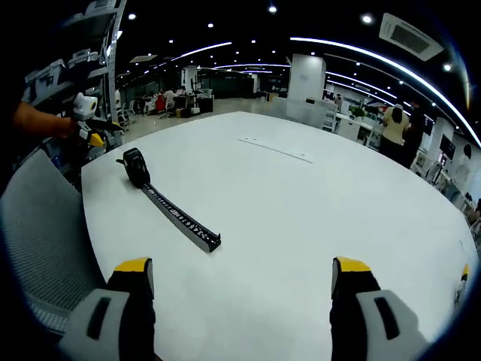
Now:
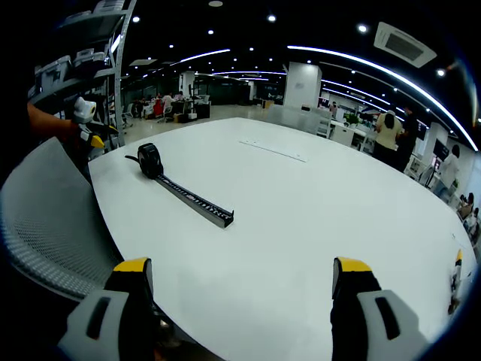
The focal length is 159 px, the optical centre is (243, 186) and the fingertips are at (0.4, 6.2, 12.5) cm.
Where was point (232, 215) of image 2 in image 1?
[219, 238]
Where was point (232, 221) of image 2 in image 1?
[219, 245]
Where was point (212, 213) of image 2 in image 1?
[196, 235]
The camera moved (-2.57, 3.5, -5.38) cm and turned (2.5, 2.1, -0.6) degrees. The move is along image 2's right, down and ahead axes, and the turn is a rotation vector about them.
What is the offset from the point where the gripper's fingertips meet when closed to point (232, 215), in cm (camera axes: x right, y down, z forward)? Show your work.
Same point in image 1: (219, 238)
Lens distortion: small
Corrected for the turn = (219, 238) rotated by (-2.5, -2.1, 0.6) degrees = (212, 246)
Disparity in y = 246 − 215 = 31 px
Pixels from centre = 246 − 186 = 60 px
Depth = (focal length × move down − pixels from centre × move ahead) ÷ disparity = (159 × 3.5 − 60 × (-5.38)) ÷ 31 = (556.5 − (-322.8)) ÷ 31 = 879.3 ÷ 31 = 28.4 cm
Right of the camera = (x − centre x) × depth ÷ focal length = (232 − 243) × 28.4 ÷ 159 = -2.0 cm
Down from the camera = (y − centre y) × depth ÷ focal length = (215 − 186) × 28.4 ÷ 159 = 5.2 cm
From the fingertips = (right, down, depth) − fingertips = (-2.0, 5.2, 28.4) − (0.4, 6.2, 12.5) = (-2.4, -1.0, 15.9) cm
Would the fingertips close on that exact spot? no
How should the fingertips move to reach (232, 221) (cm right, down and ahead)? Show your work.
Same point in image 1: (219, 245)
Lens distortion: too large to triangulate
Depth by eye ≈ 27.8 cm
Right of the camera ≈ -2.0 cm
Down from the camera ≈ 6.3 cm
From the fingertips = (right, down, depth) − fingertips = (-2.0, 6.3, 27.8) − (0.4, 6.2, 12.5) = (-2.4, 0.1, 15.3) cm
Would the fingertips close on that exact spot? no
